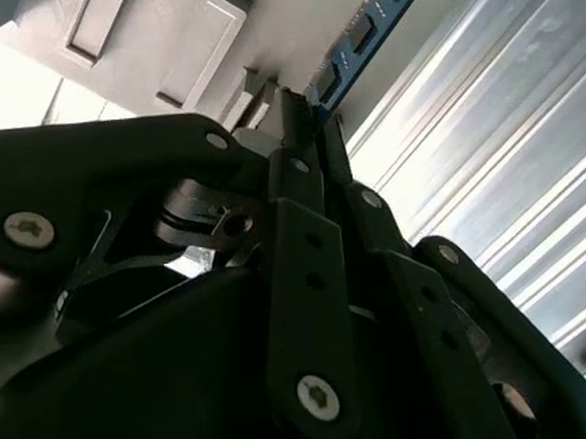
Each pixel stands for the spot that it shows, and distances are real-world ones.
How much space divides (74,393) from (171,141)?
0.059m

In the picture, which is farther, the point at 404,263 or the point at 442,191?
the point at 442,191

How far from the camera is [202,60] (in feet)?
0.757

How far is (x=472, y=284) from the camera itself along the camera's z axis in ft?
0.394

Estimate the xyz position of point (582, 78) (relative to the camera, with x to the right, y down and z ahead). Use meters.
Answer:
(0.131, -0.064, 0.250)

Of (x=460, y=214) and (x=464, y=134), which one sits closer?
(x=464, y=134)

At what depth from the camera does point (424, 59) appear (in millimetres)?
245

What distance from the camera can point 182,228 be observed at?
0.372 feet

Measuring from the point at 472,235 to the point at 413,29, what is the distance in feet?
0.404

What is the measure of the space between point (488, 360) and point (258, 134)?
75mm

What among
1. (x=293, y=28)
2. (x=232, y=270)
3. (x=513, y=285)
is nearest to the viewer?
(x=232, y=270)

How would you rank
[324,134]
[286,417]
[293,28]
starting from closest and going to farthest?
[286,417] < [324,134] < [293,28]

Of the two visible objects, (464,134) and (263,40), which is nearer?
(263,40)

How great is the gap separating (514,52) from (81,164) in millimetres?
213

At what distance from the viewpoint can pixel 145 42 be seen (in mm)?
233

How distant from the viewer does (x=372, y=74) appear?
0.243m

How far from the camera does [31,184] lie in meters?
0.081

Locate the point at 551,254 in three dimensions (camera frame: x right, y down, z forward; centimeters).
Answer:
(14.1, 1.9, 30.9)

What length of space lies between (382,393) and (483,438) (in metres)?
0.015

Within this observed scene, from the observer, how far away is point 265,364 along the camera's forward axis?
70 millimetres

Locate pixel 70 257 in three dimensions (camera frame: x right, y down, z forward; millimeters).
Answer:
(-31, 5, 75)

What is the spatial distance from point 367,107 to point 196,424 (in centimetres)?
20.8

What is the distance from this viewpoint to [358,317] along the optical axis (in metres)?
0.098
